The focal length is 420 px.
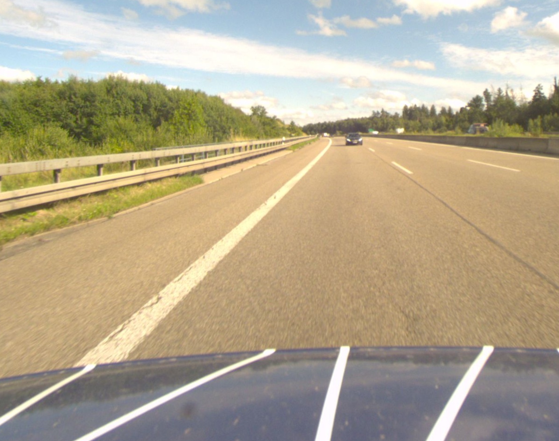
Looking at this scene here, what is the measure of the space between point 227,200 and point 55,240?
413cm

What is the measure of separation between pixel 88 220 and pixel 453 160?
54.2ft

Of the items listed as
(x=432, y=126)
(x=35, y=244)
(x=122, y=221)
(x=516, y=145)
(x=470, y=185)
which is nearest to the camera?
(x=35, y=244)

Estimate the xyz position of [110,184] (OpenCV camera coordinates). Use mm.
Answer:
(-3583, -871, 9965)

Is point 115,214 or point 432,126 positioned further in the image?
point 432,126

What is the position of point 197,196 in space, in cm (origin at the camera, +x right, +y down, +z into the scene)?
(-216, -74, 1234)

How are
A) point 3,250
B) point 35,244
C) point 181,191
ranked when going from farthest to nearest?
point 181,191 > point 35,244 > point 3,250

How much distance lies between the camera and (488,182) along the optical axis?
11.4 metres

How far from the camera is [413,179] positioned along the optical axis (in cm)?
1322

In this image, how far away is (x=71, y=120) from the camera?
7543 centimetres

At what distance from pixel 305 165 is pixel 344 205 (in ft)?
40.9

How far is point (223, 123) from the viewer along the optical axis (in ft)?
245

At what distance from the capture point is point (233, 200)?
1111 cm

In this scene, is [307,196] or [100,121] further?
[100,121]

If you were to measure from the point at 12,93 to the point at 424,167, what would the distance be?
260 ft

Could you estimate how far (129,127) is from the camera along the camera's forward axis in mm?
71385

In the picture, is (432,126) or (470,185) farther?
(432,126)

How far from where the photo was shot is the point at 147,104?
80.4 metres

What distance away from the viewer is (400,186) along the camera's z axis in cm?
1177

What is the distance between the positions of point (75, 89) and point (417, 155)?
70146 mm

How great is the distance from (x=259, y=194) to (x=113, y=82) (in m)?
76.9

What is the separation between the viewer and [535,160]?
17.4 m

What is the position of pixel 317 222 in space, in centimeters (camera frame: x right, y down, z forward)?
(76, 1, 795)
